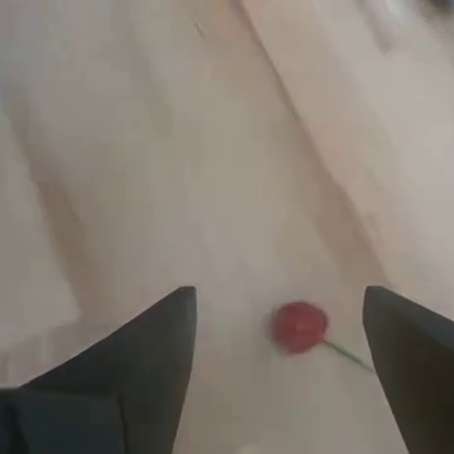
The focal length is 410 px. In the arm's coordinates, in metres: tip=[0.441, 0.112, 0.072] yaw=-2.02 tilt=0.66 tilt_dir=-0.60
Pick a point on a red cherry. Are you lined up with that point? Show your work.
Red cherry: at (298, 327)
Spot straight below the gripper: (250, 320)
Error right in the image: about 0.021 m
Error up in the image: about -0.003 m
Image right, in the arm's axes = (cos(yaw), sin(yaw)) = (cos(-2.02), sin(-2.02)) = (-0.434, -0.901)
Image up, in the arm's axes = (-sin(yaw), cos(yaw)) = (0.901, -0.434)
Move = error right * image right + error up * image up = 0.021 * (-0.434, -0.901) + (-0.003) * (0.901, -0.434) = (-0.012, -0.018) m
New position = tip + move = (0.441, 0.112) + (-0.012, -0.018) = (0.429, 0.094) m
Distance to move = sqrt((-0.012)^2 + (-0.018)^2) = 0.022 m
Lined up (within 0.02 m)? 0.022 >= 0.02, so no
